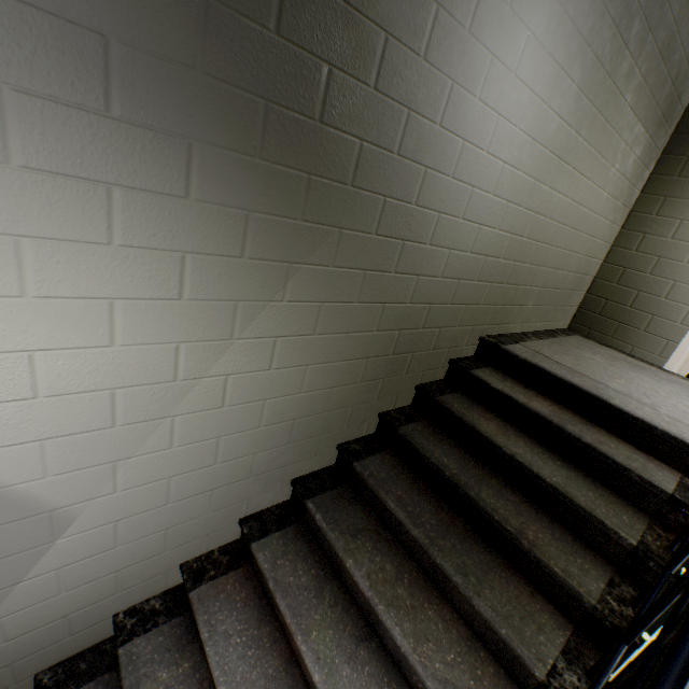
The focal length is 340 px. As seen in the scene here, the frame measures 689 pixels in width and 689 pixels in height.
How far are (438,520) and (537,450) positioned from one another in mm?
743

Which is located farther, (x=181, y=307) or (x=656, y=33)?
(x=656, y=33)

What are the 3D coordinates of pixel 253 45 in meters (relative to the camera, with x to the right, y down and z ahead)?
(-0.26, -0.86, 0.99)

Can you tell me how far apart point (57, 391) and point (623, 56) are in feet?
11.2

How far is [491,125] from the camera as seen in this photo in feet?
5.60

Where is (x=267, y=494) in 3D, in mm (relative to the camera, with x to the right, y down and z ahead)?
(-446, 871, 1998)

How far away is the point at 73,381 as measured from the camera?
3.66 feet

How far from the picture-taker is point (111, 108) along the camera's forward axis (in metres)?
0.88

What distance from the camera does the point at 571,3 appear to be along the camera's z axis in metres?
1.65

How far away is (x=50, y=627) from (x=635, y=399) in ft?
11.0

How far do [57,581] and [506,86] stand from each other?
9.74 feet

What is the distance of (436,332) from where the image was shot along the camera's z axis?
228cm

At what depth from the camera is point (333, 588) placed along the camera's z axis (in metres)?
1.73

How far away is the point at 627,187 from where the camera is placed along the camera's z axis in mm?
3057

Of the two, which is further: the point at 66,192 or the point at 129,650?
the point at 129,650

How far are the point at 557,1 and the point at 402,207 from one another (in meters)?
1.19

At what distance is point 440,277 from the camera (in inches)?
79.9

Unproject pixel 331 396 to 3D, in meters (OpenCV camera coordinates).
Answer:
(-0.08, 0.29, 1.93)

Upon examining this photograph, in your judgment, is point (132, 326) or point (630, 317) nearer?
point (132, 326)

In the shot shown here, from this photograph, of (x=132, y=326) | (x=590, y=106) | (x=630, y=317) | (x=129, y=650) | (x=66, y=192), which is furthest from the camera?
(x=630, y=317)

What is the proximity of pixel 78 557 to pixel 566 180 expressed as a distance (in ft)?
11.3

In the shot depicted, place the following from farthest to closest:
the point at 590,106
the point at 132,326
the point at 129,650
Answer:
the point at 590,106 → the point at 129,650 → the point at 132,326

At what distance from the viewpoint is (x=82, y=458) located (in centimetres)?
125
